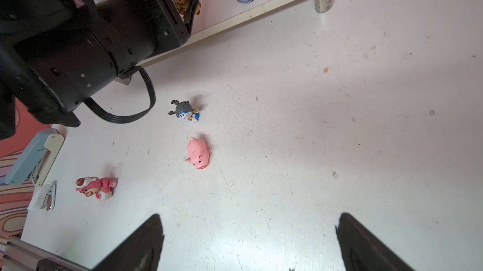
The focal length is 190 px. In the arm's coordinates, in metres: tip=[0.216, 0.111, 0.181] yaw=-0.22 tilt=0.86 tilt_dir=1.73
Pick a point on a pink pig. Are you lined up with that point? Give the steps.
Pink pig: pixel (197, 153)
Going straight down, the gripper lands at: (300, 199)
Offset right in the image ≈ -0.157 m
Offset up in the image ≈ 0.060 m
Image right, in the arm's axes = (cos(yaw), sin(yaw)) = (cos(-0.22), sin(-0.22)) = (0.976, -0.218)
Image up, in the arm's axes = (-sin(yaw), cos(yaw)) = (0.218, 0.976)
Move = offset right × image right + offset up × image up = -0.157 × (0.976, -0.218) + 0.060 × (0.218, 0.976) = (-0.140, 0.093) m
New position = tip + move = (0.216, 0.111) + (-0.140, 0.093) = (0.076, 0.204) m
Length of the move = √((-0.140)² + 0.093²) = 0.168 m
Lined up (within 0.02 m)? 0.168 ≥ 0.02, so no
